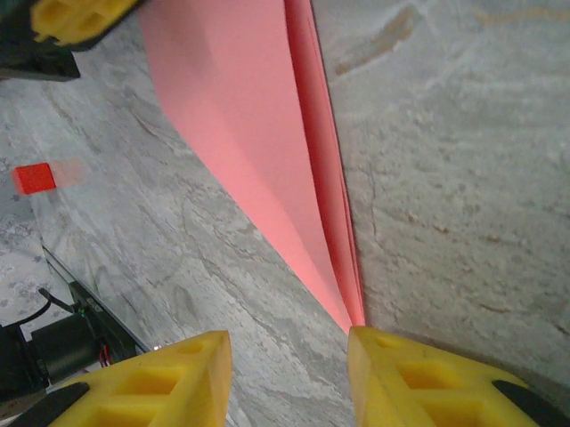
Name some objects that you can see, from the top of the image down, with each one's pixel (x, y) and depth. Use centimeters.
- pink folded paper: [243, 83]; 11.6 cm
- red block: [28, 180]; 37.0 cm

